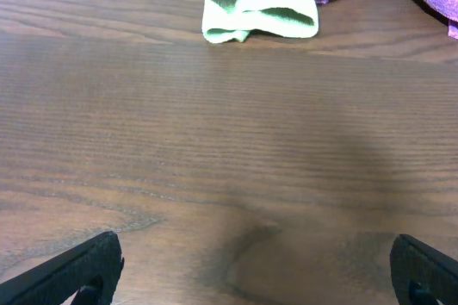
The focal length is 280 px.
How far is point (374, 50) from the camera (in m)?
0.289
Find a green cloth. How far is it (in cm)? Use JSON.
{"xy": [286, 17], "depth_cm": 28.4}
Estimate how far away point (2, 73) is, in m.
0.252
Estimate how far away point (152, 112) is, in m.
0.237
